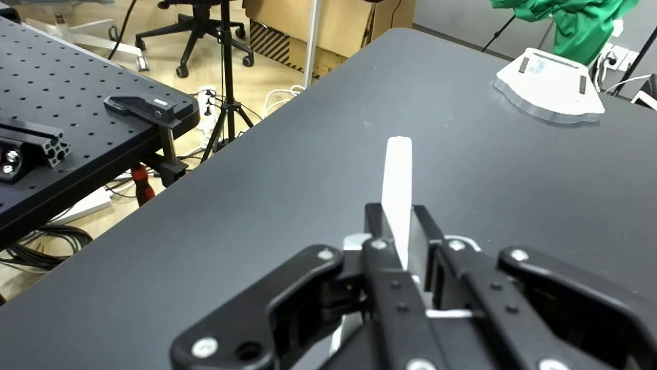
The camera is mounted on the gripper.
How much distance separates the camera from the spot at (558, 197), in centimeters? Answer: Depth: 49.2 centimeters.
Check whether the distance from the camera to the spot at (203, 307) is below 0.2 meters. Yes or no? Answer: No.
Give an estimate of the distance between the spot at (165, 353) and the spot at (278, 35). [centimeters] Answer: Looks like 221.9 centimeters.
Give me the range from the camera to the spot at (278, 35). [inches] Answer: 88.3 inches, roughly.
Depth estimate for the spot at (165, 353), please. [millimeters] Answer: 283 millimeters.
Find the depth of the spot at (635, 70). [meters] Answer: The camera is 2.317 meters from the spot at (635, 70).
